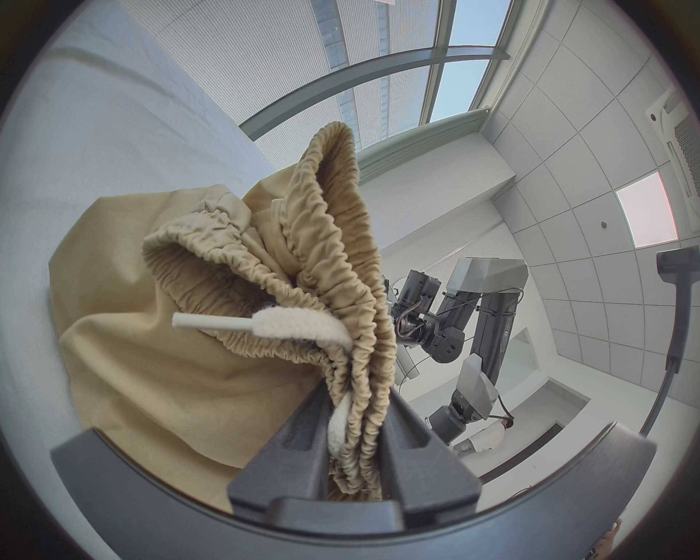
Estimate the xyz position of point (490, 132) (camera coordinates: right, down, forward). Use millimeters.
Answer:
(1876, -1963, 1716)

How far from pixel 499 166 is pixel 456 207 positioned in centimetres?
96.4

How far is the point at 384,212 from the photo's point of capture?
1.980m

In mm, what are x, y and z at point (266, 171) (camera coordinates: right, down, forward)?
(-472, -622, 934)

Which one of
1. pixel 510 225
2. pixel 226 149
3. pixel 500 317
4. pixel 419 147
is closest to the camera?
pixel 500 317

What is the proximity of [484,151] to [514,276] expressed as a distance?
2.725m

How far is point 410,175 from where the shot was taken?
194.5cm

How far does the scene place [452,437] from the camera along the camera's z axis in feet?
1.025

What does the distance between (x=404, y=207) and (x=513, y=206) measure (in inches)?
74.75

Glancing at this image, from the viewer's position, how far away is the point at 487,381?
1.018ft

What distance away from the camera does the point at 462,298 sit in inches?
11.16

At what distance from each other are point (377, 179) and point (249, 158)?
1594mm

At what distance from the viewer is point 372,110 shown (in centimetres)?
123.4

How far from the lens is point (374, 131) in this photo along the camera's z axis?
1481 mm

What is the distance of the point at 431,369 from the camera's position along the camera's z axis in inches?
96.39

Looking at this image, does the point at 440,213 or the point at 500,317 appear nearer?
the point at 500,317

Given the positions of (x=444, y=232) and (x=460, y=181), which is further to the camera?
(x=444, y=232)

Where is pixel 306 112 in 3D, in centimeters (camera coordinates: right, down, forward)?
(-29.5, -116.3, 102.0)

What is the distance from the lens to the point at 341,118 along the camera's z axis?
1.193m

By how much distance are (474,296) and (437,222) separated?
7.056 feet

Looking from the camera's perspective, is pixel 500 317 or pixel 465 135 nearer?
pixel 500 317

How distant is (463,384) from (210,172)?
755 mm

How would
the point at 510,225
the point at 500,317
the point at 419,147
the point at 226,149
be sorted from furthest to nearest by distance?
1. the point at 510,225
2. the point at 419,147
3. the point at 226,149
4. the point at 500,317
